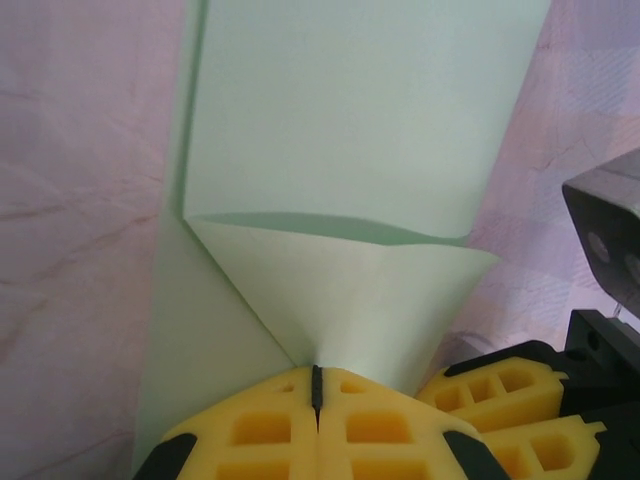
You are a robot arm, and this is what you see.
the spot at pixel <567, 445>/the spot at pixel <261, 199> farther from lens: spot at pixel <567, 445>
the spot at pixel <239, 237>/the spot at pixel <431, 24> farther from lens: spot at pixel <431, 24>
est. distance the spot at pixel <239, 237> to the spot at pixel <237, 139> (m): 0.017
